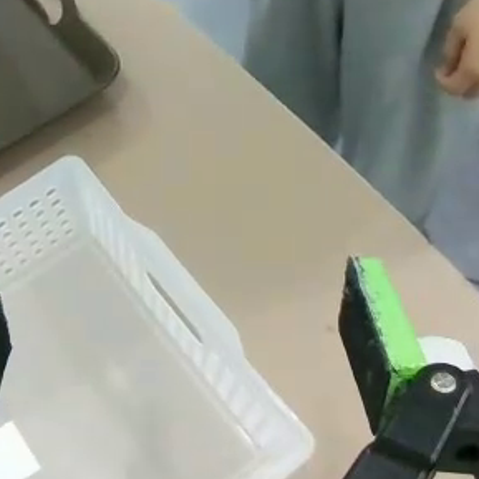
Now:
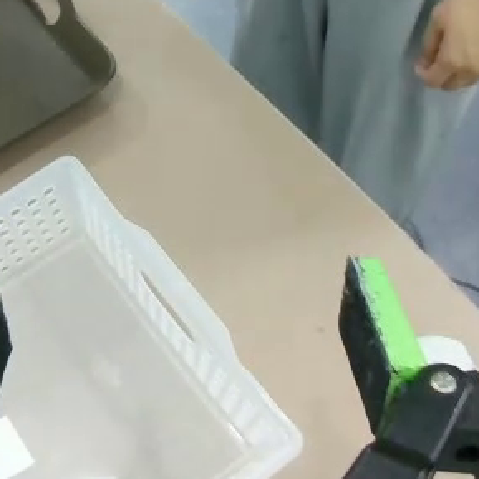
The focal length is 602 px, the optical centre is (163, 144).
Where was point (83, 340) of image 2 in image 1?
[89, 343]
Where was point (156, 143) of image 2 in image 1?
[161, 142]
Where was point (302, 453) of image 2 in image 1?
[313, 455]
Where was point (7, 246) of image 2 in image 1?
[10, 248]
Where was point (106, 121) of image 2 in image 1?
[111, 120]
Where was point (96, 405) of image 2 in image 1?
[103, 409]
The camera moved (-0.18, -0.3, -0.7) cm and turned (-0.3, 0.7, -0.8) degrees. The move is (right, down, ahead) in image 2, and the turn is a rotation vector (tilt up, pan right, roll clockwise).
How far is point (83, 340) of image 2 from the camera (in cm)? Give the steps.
Same point in image 1: (89, 343)
Lens distortion: too large to triangulate
Depth by eye ≈ 36.7 cm
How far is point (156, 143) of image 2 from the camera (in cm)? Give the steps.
Same point in image 1: (161, 142)
Lens distortion: small
With the camera's turn undone = (161, 142) rotated by (0.3, -0.7, 0.8) degrees = (154, 139)
Disparity in y = 139 − 143 = -4 px, too small to triangulate
Depth by eye ≈ 45.1 cm
